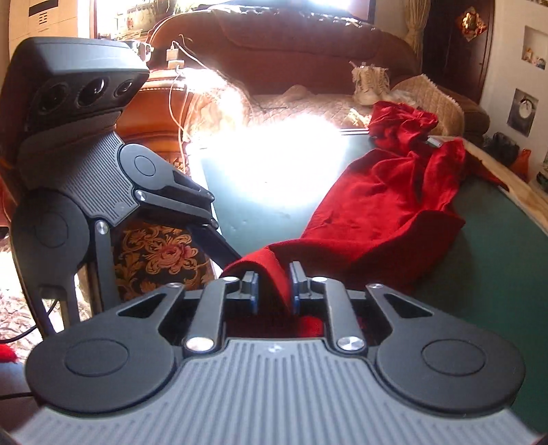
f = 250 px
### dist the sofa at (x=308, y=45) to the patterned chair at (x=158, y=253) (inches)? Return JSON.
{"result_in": 51.7}

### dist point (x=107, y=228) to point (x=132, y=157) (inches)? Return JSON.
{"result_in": 2.4}

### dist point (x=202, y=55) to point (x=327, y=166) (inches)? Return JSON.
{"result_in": 40.6}

